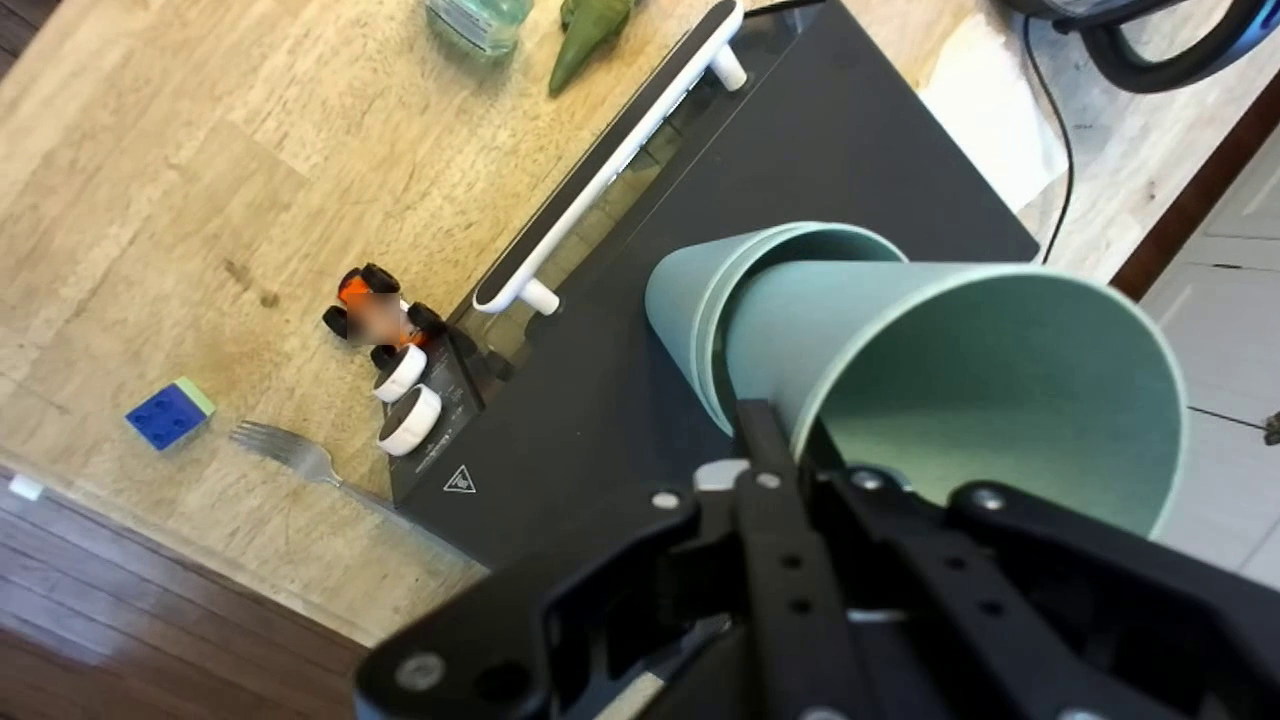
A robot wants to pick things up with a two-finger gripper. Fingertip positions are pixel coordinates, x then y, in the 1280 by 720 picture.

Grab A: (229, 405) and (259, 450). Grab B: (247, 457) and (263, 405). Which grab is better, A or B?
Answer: B

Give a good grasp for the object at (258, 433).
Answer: [[244, 456], [265, 406]]

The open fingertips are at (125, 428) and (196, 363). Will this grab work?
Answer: Yes

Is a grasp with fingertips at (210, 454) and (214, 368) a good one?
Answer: No

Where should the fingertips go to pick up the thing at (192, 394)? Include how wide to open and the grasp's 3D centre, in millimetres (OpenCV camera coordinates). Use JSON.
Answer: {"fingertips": [[152, 379], [200, 437]], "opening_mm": 50, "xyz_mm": [-327, 30, 512]}

